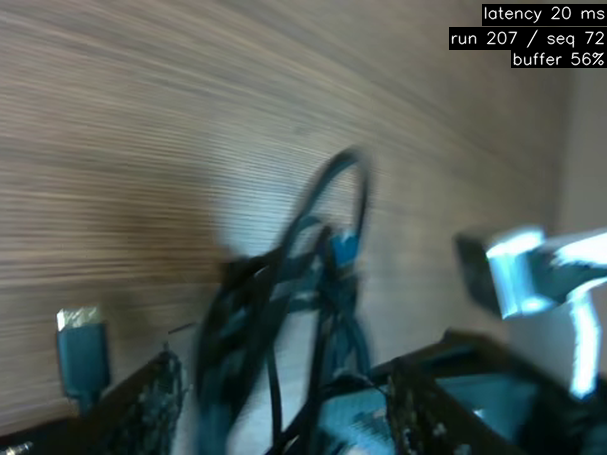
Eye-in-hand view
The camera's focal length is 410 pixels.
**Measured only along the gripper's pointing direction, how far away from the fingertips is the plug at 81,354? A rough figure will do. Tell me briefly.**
74 mm along the approach axis.

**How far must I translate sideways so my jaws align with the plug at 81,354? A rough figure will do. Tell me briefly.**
I'd say 97 mm left.

